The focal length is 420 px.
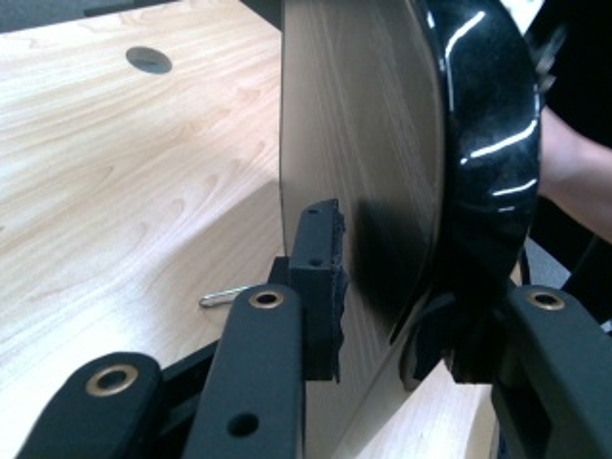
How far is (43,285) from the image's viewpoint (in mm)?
297

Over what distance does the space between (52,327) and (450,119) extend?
0.986 ft

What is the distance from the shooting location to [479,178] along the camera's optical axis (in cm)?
6.4

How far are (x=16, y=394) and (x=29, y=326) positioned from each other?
1.71 inches

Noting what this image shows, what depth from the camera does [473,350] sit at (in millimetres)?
82

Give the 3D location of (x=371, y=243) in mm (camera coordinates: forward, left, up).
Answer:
(103, -17, -4)

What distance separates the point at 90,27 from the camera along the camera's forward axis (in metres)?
0.485

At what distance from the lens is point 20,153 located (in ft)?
1.157

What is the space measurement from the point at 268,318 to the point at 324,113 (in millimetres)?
128

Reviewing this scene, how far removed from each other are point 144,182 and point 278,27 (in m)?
0.405

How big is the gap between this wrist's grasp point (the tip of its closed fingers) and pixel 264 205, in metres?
0.315

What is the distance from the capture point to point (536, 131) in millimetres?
64

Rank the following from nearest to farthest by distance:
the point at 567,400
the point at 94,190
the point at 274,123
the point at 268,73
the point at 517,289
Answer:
the point at 567,400, the point at 517,289, the point at 94,190, the point at 274,123, the point at 268,73

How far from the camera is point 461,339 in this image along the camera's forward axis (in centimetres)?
8.1

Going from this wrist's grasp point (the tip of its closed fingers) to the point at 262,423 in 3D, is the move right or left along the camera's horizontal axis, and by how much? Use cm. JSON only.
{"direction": "left", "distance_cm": 2.4}

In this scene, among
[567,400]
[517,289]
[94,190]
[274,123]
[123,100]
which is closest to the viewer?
[567,400]

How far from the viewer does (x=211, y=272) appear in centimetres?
35.2

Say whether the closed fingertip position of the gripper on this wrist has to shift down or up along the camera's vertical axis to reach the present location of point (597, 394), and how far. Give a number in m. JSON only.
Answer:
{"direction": "down", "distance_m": 0.020}

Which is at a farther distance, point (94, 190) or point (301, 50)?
point (94, 190)

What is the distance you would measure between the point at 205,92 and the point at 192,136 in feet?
0.266

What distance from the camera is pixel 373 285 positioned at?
100 millimetres

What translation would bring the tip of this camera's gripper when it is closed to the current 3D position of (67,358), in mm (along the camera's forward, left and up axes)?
(165, 170, -80)

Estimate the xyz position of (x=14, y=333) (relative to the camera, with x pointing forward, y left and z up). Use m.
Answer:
(0.274, 0.182, -0.065)

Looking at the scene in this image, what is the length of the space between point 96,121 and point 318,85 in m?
0.296

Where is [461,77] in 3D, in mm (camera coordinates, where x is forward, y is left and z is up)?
(63, -25, 24)

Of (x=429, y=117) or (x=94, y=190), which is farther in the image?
(x=94, y=190)

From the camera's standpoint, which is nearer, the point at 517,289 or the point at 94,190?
the point at 517,289
